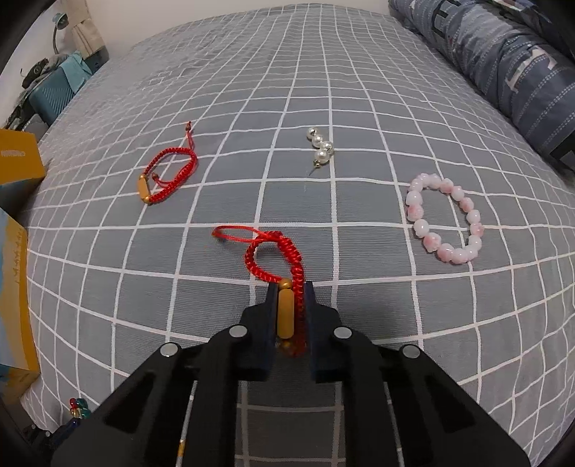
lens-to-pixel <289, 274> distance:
0.124 meters.
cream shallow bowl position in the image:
No cream shallow bowl visible.
